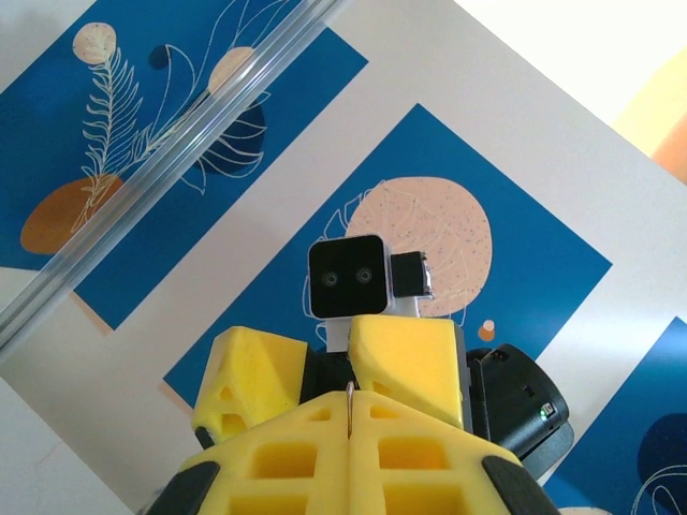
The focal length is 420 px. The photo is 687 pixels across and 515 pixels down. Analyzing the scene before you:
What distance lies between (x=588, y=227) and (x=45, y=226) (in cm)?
82.6

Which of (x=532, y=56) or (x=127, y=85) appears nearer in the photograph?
(x=127, y=85)

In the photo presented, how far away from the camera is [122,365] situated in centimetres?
66.4

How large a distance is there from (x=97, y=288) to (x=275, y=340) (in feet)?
2.096

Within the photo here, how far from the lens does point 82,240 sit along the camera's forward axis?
662 mm

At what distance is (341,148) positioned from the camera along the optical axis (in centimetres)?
70.7

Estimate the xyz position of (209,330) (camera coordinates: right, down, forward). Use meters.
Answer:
(-0.213, 0.118, 0.670)

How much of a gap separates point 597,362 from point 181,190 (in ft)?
2.367

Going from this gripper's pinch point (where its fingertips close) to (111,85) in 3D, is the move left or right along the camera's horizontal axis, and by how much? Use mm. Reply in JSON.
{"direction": "left", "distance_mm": 288}

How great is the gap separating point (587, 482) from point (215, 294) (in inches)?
25.21

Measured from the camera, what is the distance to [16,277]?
24.25 inches

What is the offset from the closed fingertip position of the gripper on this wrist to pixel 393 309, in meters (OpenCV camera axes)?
(0.023, -0.009, 0.114)

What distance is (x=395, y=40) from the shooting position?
730 millimetres

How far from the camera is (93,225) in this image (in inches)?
26.15

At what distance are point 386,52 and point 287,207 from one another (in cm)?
32.3

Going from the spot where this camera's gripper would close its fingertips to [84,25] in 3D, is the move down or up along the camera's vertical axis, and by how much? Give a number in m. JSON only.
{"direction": "up", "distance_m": 0.276}

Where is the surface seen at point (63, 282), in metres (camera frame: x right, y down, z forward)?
(-0.447, 0.041, 0.667)

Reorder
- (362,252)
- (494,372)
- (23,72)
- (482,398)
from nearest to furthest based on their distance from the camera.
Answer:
(482,398) < (362,252) < (494,372) < (23,72)

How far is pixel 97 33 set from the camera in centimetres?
45.1

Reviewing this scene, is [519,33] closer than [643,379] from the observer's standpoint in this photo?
No

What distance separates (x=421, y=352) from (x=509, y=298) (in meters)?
0.599

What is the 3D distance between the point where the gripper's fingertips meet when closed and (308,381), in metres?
0.094

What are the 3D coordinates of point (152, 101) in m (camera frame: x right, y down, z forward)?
(-0.268, -0.218, 0.588)

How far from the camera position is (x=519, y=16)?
31.31 inches

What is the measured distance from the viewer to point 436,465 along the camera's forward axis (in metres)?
0.070

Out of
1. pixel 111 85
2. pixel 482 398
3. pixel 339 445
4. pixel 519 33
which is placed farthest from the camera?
pixel 519 33
